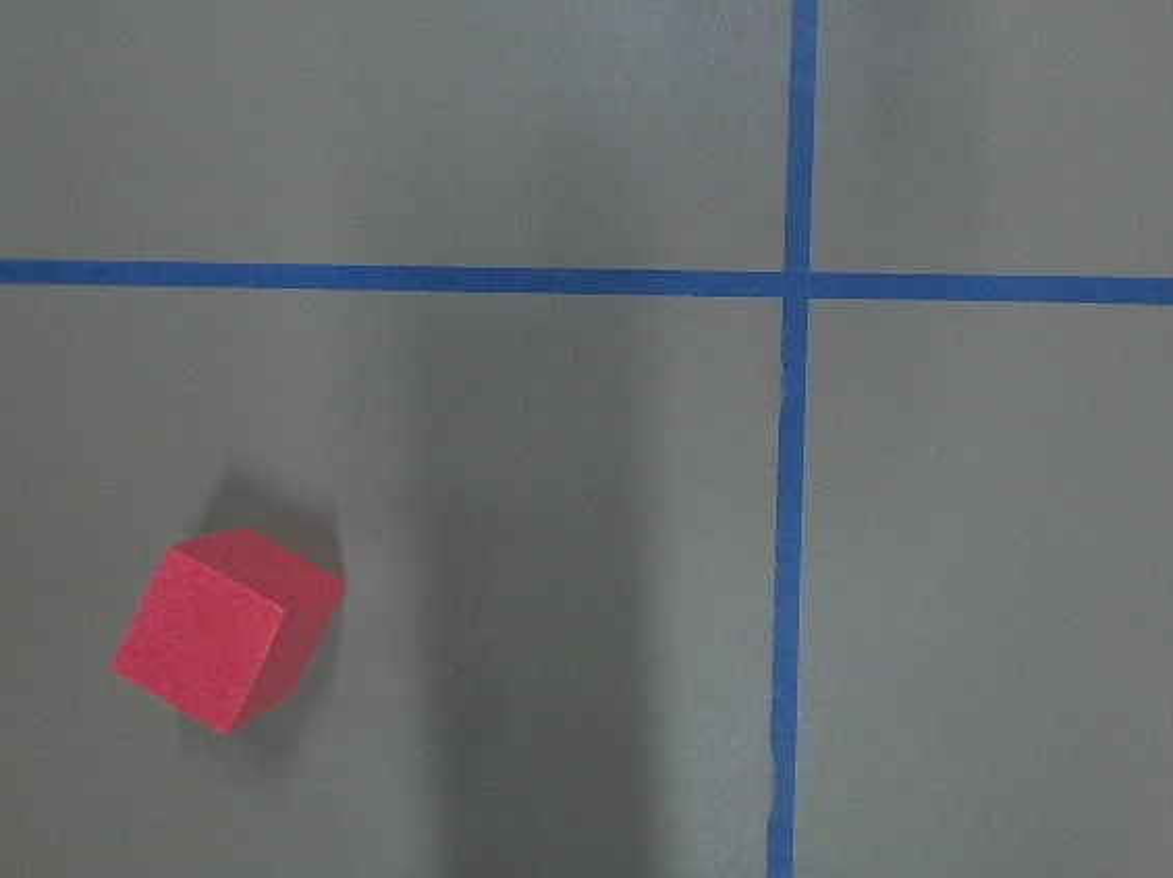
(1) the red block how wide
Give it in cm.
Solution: 6.8 cm or so.
